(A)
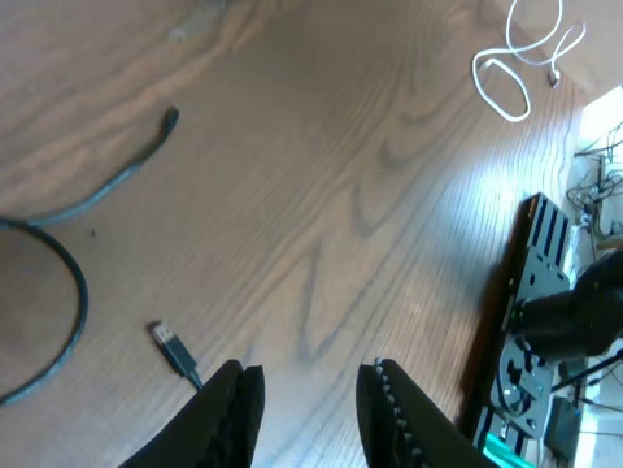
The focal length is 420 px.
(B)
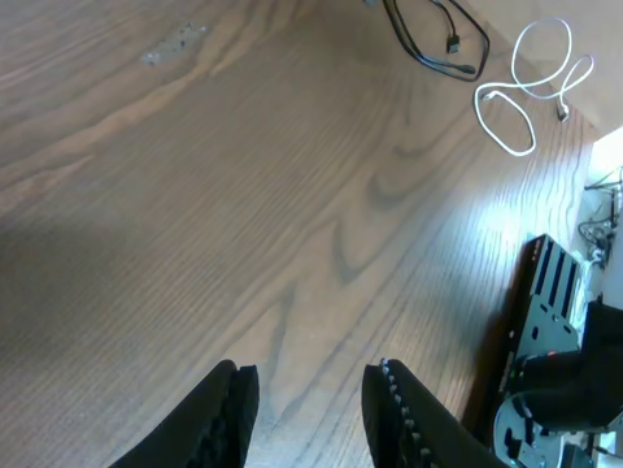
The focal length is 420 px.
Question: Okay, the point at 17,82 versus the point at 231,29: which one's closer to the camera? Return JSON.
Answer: {"value": "point at 17,82"}

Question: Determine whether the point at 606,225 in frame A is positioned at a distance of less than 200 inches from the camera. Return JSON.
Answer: {"value": true}

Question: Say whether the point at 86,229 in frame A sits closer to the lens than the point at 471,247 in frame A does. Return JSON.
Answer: {"value": true}

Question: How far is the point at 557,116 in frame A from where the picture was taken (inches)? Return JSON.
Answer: {"value_in": 26.9}

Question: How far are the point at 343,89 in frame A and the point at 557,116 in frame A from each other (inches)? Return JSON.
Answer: {"value_in": 16.6}

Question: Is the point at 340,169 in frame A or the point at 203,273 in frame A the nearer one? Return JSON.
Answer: {"value": "point at 203,273 in frame A"}

